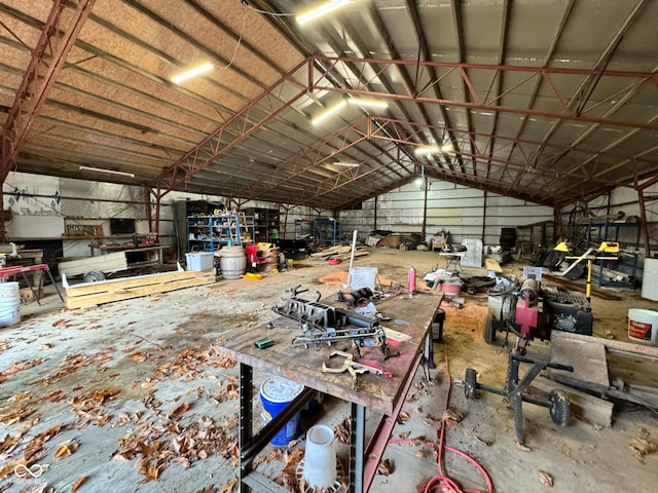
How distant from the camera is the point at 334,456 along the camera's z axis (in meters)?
1.52

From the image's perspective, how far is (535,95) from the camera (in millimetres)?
4723

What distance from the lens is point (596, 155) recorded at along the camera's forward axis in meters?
6.62

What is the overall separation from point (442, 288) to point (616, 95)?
13.8ft

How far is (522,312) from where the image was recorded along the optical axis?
8.79ft

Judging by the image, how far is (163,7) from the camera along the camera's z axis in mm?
4004

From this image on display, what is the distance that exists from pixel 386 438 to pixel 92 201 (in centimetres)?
1181

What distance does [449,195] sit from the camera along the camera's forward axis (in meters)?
16.7

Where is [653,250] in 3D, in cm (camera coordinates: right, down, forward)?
(928, 10, 738)

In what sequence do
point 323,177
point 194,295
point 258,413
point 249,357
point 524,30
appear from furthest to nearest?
point 323,177
point 194,295
point 524,30
point 258,413
point 249,357

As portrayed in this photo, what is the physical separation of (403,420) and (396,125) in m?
9.34

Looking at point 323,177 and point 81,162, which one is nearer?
point 81,162

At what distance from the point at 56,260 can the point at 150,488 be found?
10.1m

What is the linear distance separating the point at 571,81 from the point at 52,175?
1323cm

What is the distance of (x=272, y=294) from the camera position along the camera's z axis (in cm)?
623

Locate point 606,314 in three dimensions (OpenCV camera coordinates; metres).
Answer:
(5.31, 1.31, 4.95)

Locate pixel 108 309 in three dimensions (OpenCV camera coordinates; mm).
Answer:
(-4371, 1253, 5117)

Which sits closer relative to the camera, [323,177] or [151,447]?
[151,447]

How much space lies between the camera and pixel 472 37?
3.73m

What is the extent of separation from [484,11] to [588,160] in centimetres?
640

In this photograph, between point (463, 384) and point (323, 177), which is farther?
point (323, 177)

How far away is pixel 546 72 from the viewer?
12.7ft

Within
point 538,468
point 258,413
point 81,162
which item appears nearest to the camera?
point 538,468
